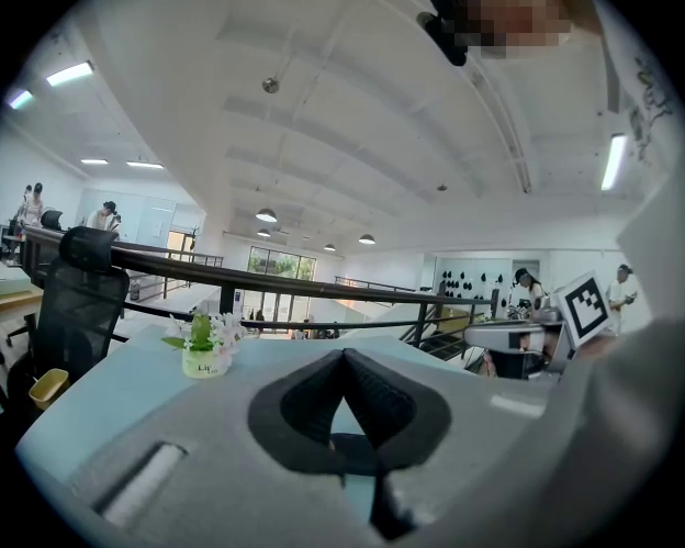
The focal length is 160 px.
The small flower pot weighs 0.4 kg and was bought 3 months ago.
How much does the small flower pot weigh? 0.4 kg
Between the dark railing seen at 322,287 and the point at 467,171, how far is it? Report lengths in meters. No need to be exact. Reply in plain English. In the real scene, the point at 467,171 and the dark railing seen at 322,287 are separated by 4.2 m, point to point.
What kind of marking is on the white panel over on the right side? A black and white square marker
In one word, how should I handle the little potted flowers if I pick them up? Gently
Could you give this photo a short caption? A gripper reaches over a pale blue table with a small flower pot in a bright, airy workspace.
